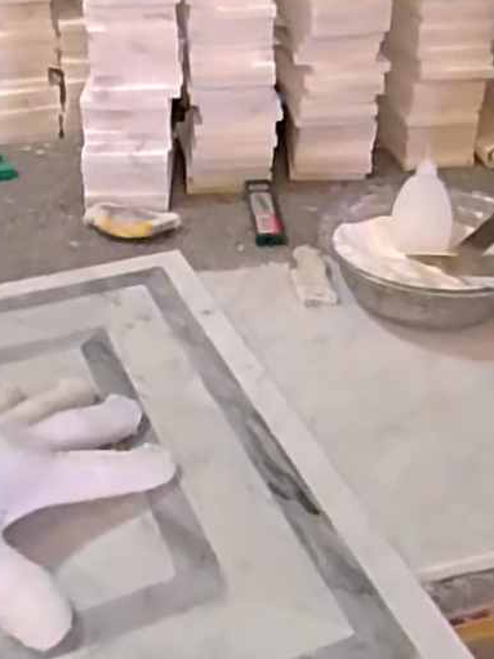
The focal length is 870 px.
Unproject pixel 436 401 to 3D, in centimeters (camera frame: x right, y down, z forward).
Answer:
(11.6, 4.3, 54.0)

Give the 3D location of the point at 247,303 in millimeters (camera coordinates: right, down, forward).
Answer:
(0, -21, 642)

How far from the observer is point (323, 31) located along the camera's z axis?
0.74m

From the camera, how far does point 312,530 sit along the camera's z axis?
446 millimetres

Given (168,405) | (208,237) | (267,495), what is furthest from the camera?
(208,237)

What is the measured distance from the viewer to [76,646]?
15.35 inches

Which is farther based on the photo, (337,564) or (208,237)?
(208,237)

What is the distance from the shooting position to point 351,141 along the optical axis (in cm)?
82.7

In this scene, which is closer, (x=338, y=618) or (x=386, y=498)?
(x=338, y=618)

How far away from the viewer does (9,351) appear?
56.8 centimetres

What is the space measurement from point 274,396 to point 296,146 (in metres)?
0.37

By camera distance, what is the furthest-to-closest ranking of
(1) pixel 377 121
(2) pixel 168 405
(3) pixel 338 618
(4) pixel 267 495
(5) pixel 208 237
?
(1) pixel 377 121 > (5) pixel 208 237 > (2) pixel 168 405 > (4) pixel 267 495 > (3) pixel 338 618

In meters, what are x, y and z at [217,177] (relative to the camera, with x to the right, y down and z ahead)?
(-0.028, -0.145, 0.811)

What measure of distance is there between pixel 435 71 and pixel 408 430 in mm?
432

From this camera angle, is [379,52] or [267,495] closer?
[267,495]

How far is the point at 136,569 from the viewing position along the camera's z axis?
42.5cm

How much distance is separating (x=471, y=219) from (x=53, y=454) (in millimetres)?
394

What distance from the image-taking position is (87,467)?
43.9cm

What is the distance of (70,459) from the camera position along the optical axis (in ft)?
1.44

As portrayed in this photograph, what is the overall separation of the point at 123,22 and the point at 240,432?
38.0 centimetres

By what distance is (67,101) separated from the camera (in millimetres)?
918

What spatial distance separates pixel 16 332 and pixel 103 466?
18.3cm

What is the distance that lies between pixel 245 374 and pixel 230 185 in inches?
12.28
